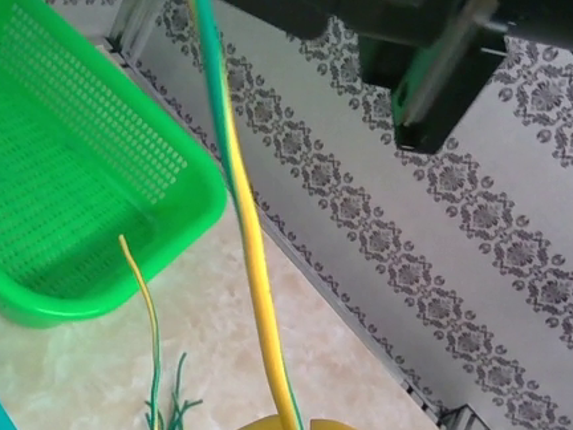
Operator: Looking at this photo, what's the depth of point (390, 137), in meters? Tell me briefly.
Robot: Depth: 0.647 m.
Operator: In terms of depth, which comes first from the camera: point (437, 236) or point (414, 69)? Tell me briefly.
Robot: Point (414, 69) is the nearer one.
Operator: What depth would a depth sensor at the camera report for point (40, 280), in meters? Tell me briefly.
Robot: I'd estimate 0.474 m.
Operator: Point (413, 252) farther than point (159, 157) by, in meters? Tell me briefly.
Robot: 0.109 m behind.
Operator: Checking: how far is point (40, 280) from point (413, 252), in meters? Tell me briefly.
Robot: Straight line: 0.440 m.
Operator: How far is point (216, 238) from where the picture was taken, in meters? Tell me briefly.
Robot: 0.638 m.
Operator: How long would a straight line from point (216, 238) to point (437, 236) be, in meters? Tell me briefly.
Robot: Around 0.274 m, point to point.
